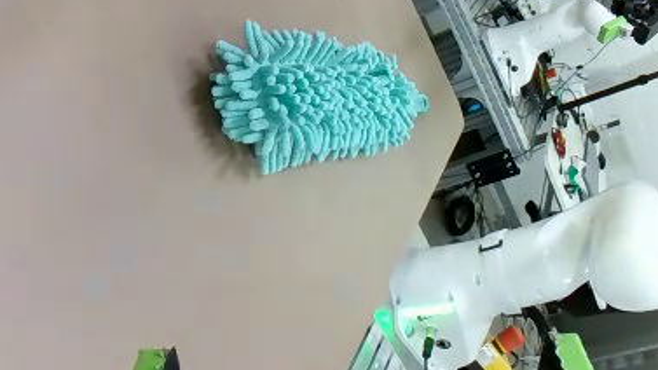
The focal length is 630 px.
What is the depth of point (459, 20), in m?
1.745
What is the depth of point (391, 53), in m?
0.778
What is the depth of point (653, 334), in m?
3.291
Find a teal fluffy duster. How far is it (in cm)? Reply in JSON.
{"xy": [301, 96], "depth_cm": 49.7}
